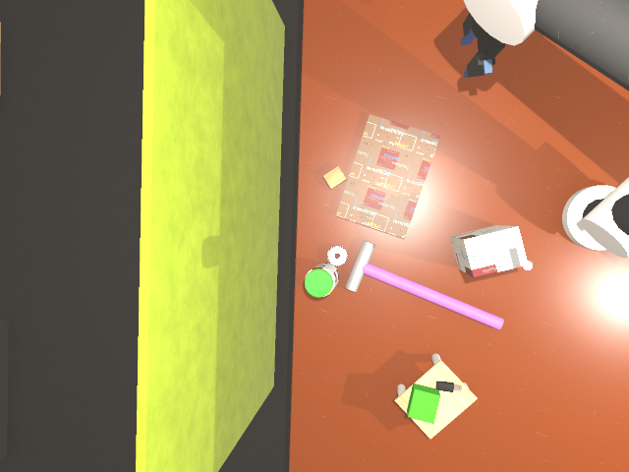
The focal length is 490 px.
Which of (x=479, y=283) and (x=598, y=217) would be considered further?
(x=479, y=283)

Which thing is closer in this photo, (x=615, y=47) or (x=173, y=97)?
(x=615, y=47)

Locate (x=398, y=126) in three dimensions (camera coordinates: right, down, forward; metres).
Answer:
(0.178, -0.232, 1.036)

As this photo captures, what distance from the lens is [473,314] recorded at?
1017 mm

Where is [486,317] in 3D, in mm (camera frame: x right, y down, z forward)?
(355, 168, 1014)

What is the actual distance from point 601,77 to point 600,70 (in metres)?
0.56

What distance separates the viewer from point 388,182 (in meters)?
1.04

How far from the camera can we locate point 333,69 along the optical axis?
1066 mm

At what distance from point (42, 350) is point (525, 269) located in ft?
6.83

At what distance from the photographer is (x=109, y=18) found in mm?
2103

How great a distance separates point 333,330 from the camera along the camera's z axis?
3.559 ft

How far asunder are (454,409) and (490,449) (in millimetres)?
161

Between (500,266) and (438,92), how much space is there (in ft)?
1.32

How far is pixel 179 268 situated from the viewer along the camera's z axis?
1.04m

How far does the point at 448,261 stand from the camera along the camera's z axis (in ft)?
3.43

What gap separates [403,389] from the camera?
1033 millimetres

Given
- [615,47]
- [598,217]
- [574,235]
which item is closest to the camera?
[615,47]

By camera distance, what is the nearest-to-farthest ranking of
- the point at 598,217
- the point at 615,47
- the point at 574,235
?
1. the point at 615,47
2. the point at 598,217
3. the point at 574,235

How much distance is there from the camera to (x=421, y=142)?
103.0 centimetres

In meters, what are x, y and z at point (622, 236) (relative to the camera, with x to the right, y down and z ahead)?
(0.521, 0.001, 0.828)

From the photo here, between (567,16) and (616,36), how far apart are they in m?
0.06

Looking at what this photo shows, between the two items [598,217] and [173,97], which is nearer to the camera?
[598,217]

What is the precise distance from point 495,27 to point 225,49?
859mm
